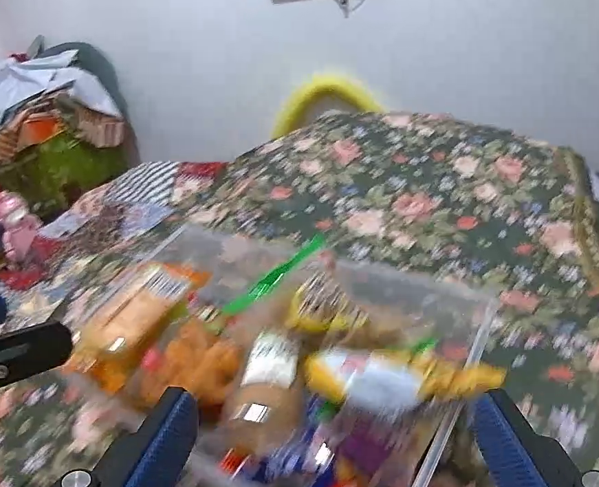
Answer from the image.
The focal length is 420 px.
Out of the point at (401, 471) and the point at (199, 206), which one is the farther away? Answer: point at (199, 206)
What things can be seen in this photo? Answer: Clear plastic bin, assorted packets, a bottle or jar, floral fabric, a yellow curved object, a pile of cloth, gripper parts.
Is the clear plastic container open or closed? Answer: It is open at the top, with its contents showing.
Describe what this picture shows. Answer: A blurry view of an open clear bin filled with colorful packets and other items, resting on dark floral fabric in front of a pale wall, with gripper parts at the edges.
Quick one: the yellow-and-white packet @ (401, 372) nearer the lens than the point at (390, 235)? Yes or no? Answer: Yes.
